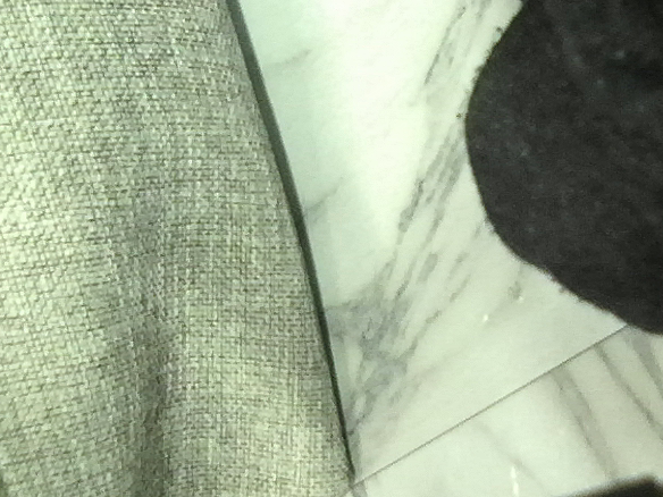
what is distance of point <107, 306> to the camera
about 29.4 centimetres
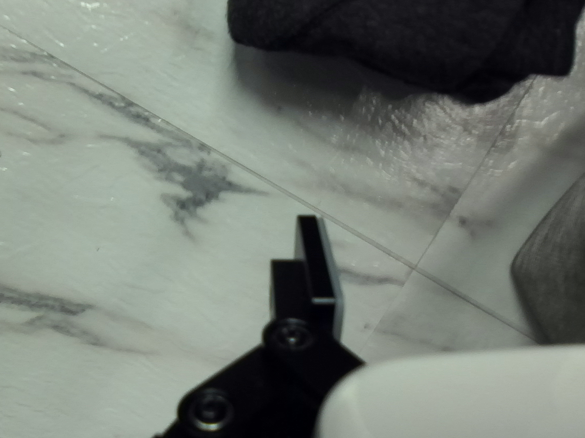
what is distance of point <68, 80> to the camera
about 30.1 centimetres
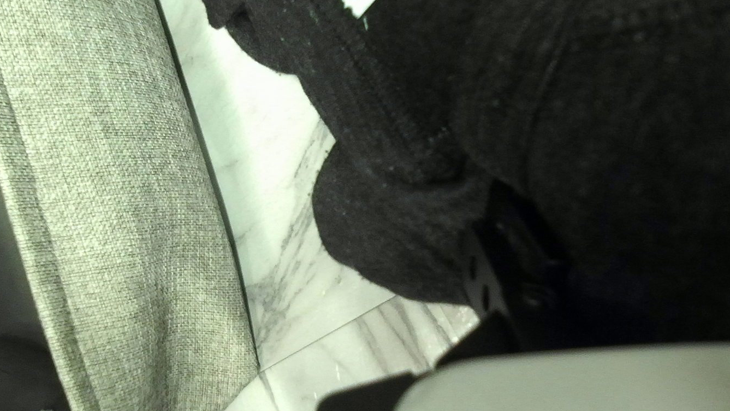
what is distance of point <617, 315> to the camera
about 11.5 centimetres
